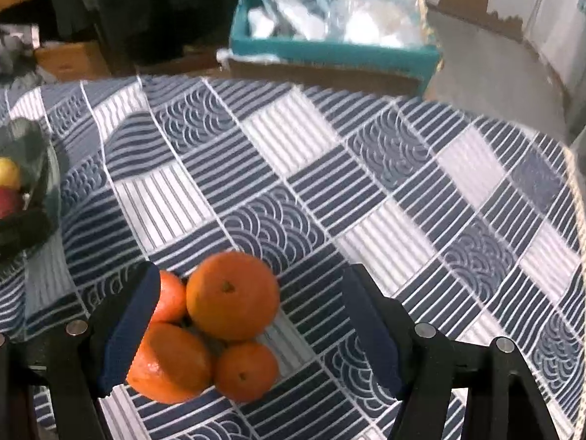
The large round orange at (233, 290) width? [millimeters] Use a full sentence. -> A gripper closing on the large round orange at (233, 290) needs an opening of about 64 mm.
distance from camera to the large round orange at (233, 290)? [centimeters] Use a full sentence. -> The large round orange at (233, 290) lies at roughly 19.0 cm from the camera.
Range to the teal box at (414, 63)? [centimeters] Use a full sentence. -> The teal box at (414, 63) has a depth from the camera of 41.1 cm.
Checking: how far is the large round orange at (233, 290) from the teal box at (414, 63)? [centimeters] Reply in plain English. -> Straight-line distance, the large round orange at (233, 290) to the teal box at (414, 63): 44.6 cm.
